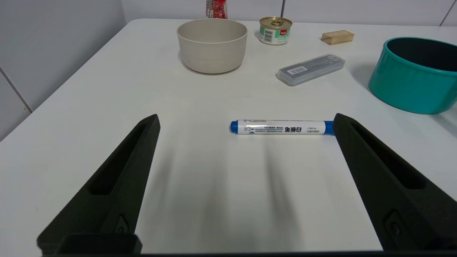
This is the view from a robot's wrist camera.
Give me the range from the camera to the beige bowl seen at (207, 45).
Around 12.8 inches.
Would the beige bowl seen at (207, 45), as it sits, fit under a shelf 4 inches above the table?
Yep.
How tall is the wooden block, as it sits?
Around 0.6 inches.
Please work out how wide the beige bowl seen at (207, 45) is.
Around 4.0 inches.
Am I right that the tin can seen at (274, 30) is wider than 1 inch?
Yep.
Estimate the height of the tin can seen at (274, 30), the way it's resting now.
Around 1.4 inches.
